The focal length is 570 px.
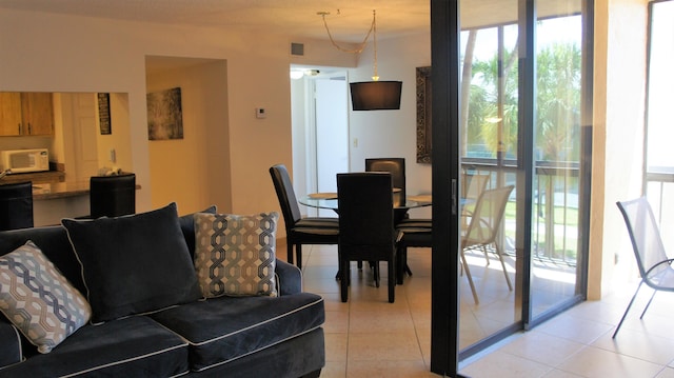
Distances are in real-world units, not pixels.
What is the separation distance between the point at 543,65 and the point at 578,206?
108cm

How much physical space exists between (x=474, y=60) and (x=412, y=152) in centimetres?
368

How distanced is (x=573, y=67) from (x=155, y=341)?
314 cm

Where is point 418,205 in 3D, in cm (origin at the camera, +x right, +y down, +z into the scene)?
(66, 14, 465)

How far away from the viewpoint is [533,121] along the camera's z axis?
347 cm

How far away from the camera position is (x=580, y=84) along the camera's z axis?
3.93 m

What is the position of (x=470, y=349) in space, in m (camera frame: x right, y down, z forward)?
(0.73, 0.87, 3.12)

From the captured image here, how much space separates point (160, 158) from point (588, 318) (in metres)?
5.48

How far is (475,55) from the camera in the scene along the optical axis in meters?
2.98

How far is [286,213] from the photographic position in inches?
188

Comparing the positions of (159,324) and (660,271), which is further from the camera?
(660,271)

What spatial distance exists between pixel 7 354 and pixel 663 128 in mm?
4308

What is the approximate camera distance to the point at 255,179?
6340 millimetres

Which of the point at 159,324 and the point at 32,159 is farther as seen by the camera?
the point at 32,159

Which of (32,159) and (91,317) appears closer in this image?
(91,317)

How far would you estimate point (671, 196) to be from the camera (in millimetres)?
4207

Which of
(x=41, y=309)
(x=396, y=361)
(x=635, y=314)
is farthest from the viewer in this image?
(x=635, y=314)

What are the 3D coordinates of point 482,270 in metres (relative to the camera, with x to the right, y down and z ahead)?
(0.80, 0.45, 3.15)

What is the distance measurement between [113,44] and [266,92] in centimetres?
169

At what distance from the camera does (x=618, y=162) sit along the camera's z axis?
13.6 feet

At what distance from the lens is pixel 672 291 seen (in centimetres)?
328

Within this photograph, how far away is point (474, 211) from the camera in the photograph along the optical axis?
3.07 meters

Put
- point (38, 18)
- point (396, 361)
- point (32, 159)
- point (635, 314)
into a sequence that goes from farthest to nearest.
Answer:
point (32, 159), point (38, 18), point (635, 314), point (396, 361)
